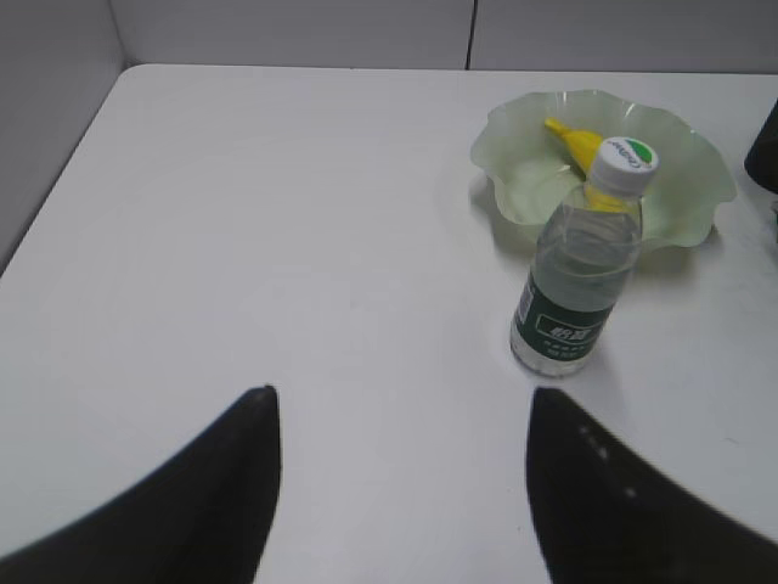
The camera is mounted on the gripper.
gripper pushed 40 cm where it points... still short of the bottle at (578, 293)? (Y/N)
N.
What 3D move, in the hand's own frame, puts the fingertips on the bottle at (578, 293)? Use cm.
right by 11; down by 6; forward by 22
